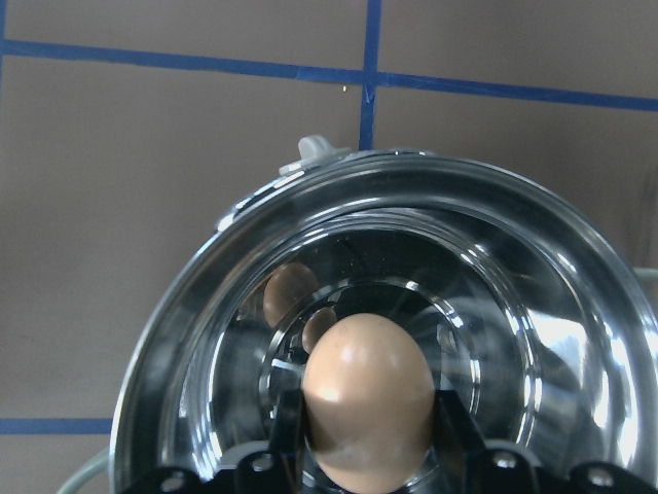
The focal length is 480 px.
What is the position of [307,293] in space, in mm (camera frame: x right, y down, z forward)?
(-11, 21, 206)

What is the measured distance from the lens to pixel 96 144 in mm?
321

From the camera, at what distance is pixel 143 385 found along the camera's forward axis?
6.25 inches

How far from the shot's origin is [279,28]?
337 mm

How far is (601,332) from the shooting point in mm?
185

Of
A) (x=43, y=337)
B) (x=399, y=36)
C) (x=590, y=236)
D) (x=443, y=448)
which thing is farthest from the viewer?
(x=399, y=36)

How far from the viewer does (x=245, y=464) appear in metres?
0.11

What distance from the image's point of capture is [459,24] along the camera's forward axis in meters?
0.35

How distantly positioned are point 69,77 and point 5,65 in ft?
0.13

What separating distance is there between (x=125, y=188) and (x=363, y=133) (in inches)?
6.68

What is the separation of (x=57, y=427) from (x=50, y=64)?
243 millimetres

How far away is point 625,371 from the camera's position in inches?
7.18

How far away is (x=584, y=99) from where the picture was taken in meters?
0.37

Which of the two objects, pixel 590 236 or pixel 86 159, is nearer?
pixel 590 236

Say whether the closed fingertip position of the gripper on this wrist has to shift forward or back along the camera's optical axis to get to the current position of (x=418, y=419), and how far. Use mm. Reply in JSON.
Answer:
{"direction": "back", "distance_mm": 21}

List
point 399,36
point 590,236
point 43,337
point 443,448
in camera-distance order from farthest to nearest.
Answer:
point 399,36 → point 43,337 → point 590,236 → point 443,448

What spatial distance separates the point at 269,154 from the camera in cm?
33.6

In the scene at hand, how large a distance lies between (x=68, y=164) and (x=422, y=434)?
0.29 meters

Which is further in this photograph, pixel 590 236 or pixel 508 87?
pixel 508 87

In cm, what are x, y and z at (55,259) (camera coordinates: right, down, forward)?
(-18.6, 0.9, 31.7)

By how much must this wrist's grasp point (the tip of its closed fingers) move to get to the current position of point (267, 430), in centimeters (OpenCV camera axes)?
(-3.9, 1.7, 3.4)

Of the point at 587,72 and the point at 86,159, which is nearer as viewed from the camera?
the point at 86,159

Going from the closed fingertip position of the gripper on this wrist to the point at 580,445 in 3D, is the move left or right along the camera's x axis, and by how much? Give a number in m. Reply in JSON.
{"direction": "right", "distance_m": 0.088}

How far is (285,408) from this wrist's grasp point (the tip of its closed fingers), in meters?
0.03

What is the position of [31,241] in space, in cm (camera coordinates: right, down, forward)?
(-20.1, -0.3, 31.5)

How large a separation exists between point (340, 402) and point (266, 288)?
0.228 feet

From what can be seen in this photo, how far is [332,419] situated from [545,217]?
10.5 cm
